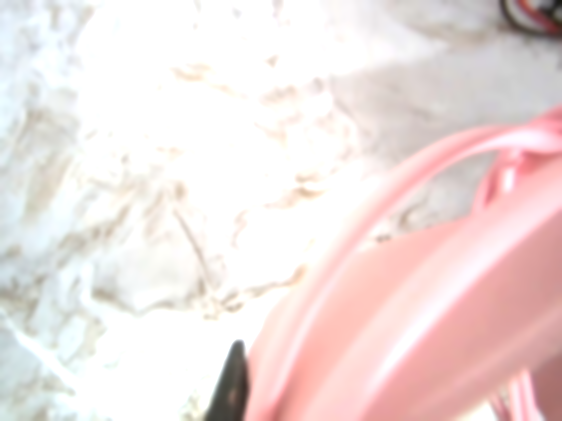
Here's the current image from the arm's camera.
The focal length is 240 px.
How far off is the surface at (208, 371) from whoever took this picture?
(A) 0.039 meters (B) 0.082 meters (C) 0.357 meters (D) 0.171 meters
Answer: D
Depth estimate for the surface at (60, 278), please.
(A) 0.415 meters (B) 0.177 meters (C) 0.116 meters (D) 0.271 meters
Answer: B
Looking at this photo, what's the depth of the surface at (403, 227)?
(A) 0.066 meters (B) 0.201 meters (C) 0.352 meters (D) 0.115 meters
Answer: B
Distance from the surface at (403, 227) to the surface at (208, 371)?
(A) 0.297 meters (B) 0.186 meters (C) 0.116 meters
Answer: B
